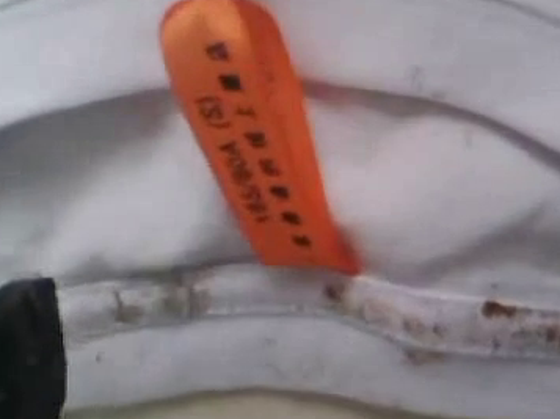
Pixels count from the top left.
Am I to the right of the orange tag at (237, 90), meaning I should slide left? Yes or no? Yes.
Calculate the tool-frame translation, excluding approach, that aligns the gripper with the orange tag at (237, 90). Left: 2.0 cm, up: 3.8 cm.
